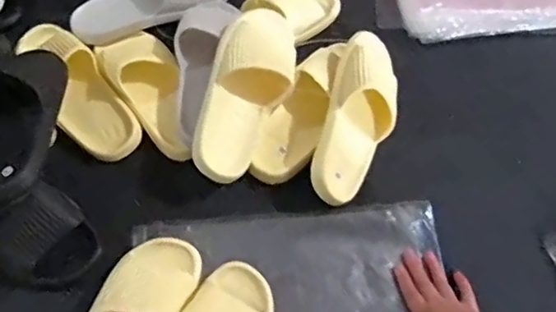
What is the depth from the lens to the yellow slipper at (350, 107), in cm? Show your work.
Edge pixels: (374, 33), (328, 205)
Physical size across the line of sight ≈ 25.2 cm
Size in the image = √((374 − 328)² + (205 − 33)²) = 178 px
Focal length ≈ 560 px
Depth = focal length × physical size ÷ size in the image = 560 × 25.2 ÷ 178 = 79.3 cm
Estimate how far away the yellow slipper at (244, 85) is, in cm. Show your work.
Edge pixels: (270, 9), (223, 184)
Physical size across the line of sight ≈ 25.4 cm
Size in the image = √((270 − 223)² + (184 − 9)²) = 181 px
Depth = focal length × physical size ÷ size in the image = 560 × 25.4 ÷ 181 = 78.6 cm
